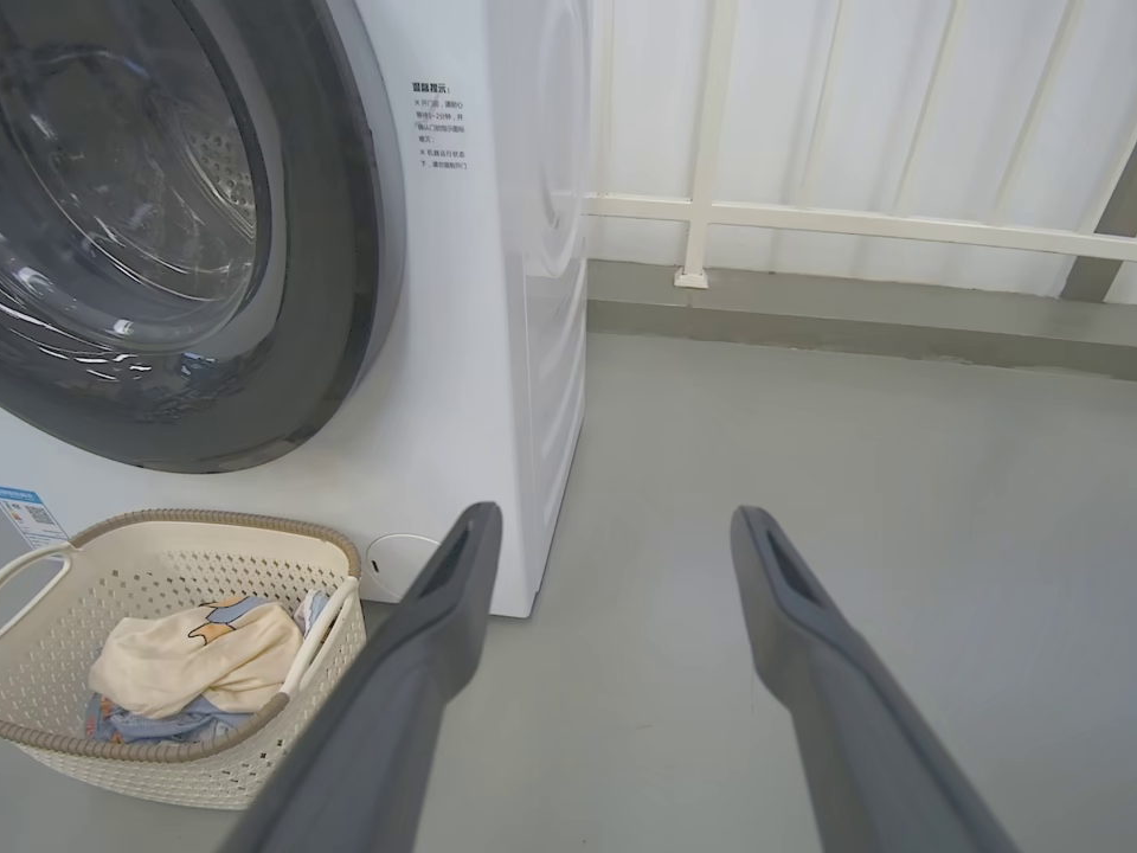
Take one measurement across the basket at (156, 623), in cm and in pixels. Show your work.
True size ≈ 23.6 cm
Opposite edges: (128, 794), (175, 511)
Size in the image = √((175 - 128)² + (794 - 511)²) = 287 px
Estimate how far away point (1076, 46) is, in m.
0.950
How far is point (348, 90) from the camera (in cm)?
30.7
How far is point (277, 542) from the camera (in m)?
0.537
